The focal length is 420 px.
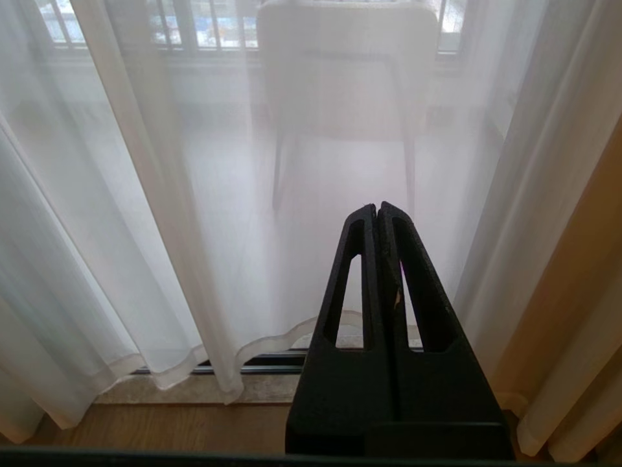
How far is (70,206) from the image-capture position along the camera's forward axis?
0.74m

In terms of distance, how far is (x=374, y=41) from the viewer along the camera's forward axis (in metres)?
0.58

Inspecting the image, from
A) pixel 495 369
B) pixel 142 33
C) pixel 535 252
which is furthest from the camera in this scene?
pixel 495 369

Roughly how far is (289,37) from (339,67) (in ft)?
0.27

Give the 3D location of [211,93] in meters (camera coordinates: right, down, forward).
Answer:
(-0.143, -0.202, 0.611)

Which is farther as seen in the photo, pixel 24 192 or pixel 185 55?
pixel 24 192

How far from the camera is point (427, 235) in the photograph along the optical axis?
0.86m

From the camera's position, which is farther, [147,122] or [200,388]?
[200,388]

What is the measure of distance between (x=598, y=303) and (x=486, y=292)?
202 millimetres

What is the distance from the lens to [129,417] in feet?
3.66

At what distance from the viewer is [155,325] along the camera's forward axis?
3.359 ft

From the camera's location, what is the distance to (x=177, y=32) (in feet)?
1.79

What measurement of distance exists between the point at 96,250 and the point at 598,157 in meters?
0.86

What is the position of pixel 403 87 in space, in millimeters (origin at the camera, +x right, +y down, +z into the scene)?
(144, -224, 629)

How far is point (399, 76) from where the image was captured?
2.020 ft

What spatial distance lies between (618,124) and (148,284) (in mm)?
905

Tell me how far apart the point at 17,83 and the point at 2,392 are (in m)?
0.77

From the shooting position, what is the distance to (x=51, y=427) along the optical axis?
3.620ft

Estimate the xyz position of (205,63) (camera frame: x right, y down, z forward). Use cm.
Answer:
(-14.4, -23.3, 57.9)

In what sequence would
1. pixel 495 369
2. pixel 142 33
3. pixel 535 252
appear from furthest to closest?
pixel 495 369, pixel 535 252, pixel 142 33

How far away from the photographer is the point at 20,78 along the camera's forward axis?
58.7 centimetres

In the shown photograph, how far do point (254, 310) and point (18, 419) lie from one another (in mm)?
642
